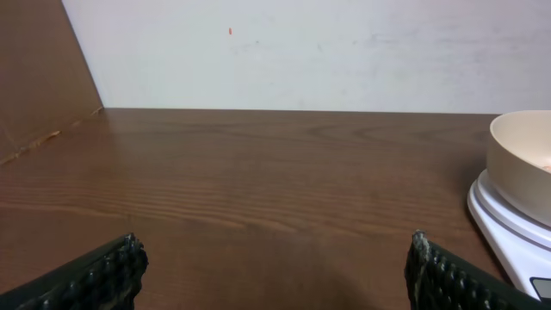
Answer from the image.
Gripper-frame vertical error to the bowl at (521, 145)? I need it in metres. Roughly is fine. Down 0.06m
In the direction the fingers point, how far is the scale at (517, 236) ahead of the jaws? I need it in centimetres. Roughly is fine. 14cm
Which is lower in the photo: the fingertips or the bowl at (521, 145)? The fingertips
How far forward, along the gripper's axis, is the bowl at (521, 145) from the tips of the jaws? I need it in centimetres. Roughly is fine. 23cm
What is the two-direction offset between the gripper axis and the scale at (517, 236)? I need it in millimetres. Right 234mm and down 116mm
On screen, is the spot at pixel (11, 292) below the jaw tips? Yes
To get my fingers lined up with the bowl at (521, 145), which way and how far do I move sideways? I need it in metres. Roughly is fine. Right 0.29m
